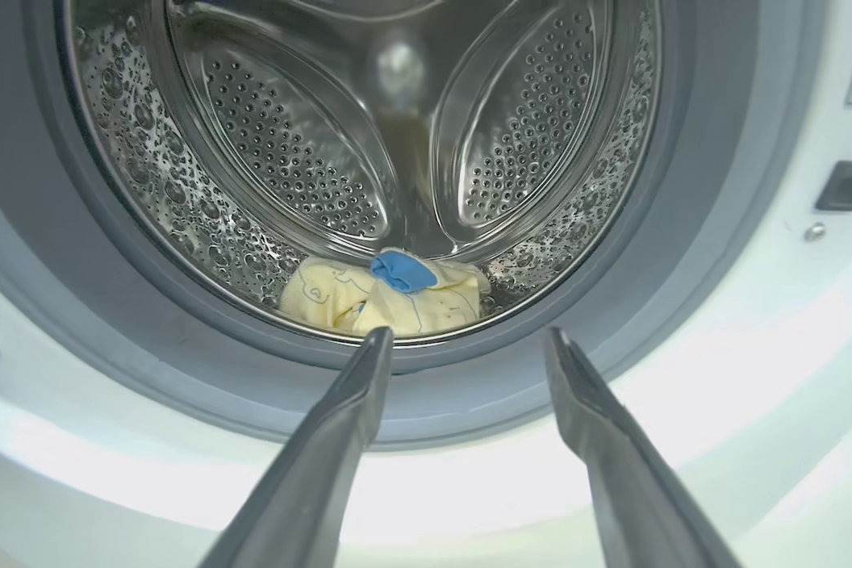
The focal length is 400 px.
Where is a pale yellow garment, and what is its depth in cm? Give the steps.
Pixel: (337, 297)
Edges: (282, 296), (479, 297)
Apparent span = √((479 − 282)² + (297 − 296)²) = 197 px
True span ≈ 17.7 cm
Distance = focal length × true span ÷ apparent span = 400 × 17.7 ÷ 197 = 35.9 cm
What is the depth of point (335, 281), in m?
0.352
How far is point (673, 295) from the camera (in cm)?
17.8
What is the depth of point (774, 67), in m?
0.122
